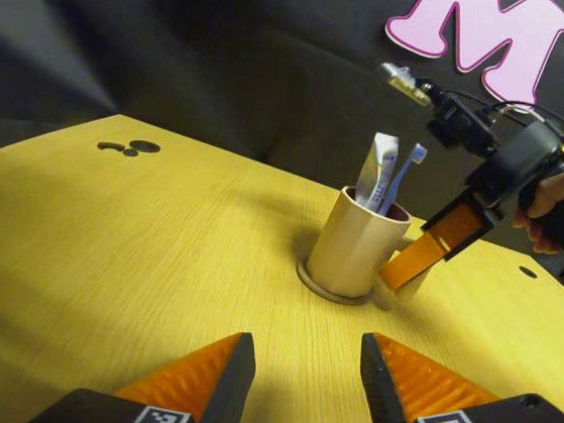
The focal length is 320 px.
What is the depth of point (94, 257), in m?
0.21
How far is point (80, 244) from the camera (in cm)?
21.3
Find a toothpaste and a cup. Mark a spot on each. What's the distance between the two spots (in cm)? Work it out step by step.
Toothpaste: at (380, 161), depth ~ 28.8 cm
Cup: at (362, 234), depth ~ 28.1 cm
Gap in the image plane ~ 7.7 cm
Depth gap = 28.8 - 28.1 = 0.7 cm
Total distance = sqrt(gap in the image plane**2 + depth gap**2) = sqrt(7.7**2 + 0.7**2) = 7.7 cm
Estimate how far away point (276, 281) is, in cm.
29.4
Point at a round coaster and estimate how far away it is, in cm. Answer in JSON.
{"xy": [327, 295], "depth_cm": 29.7}
